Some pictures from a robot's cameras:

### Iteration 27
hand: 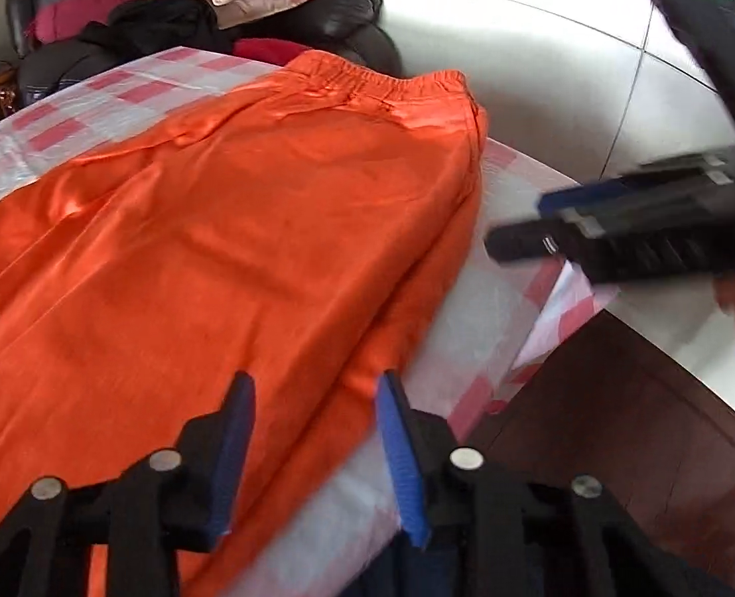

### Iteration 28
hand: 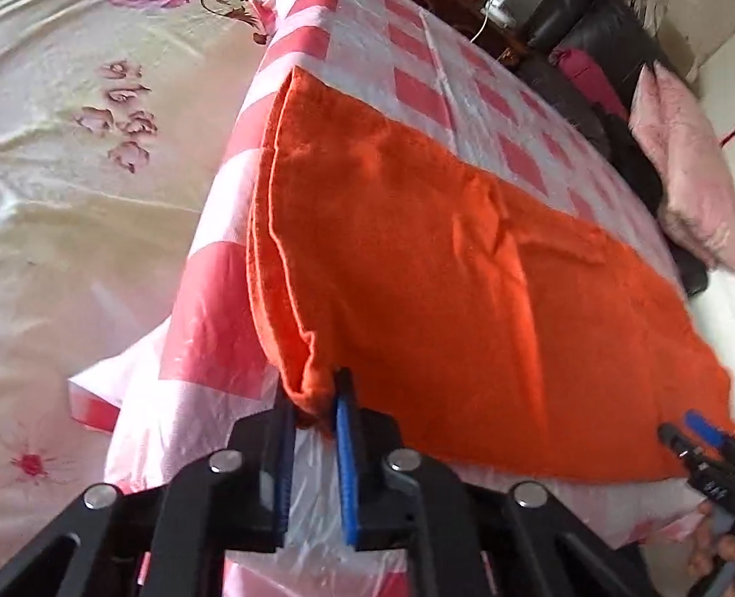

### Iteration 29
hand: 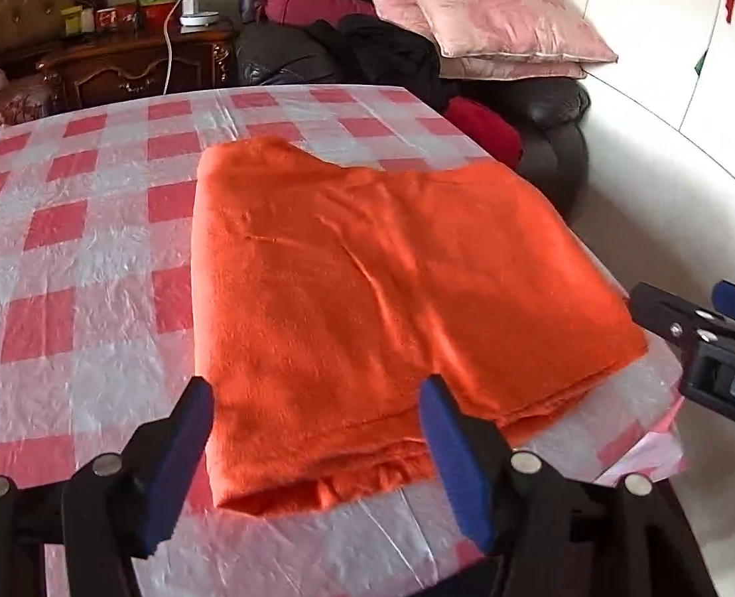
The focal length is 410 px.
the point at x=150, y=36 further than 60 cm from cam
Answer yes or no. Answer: yes
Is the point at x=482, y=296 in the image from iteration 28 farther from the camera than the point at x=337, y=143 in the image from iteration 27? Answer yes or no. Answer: no
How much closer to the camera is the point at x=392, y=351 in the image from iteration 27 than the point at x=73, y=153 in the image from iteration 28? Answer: 7.1 cm
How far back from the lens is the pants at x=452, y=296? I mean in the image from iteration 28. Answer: about 18.8 cm
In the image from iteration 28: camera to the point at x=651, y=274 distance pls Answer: about 39.9 cm
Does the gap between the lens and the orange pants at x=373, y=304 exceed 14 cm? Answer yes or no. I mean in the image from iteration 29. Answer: yes
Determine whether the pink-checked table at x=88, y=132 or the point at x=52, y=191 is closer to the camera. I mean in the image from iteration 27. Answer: the point at x=52, y=191
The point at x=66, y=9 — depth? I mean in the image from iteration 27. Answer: about 59.2 cm
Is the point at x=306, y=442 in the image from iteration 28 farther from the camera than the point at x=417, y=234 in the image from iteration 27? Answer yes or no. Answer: no
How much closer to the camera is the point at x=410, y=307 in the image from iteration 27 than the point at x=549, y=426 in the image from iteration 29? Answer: 4.9 cm
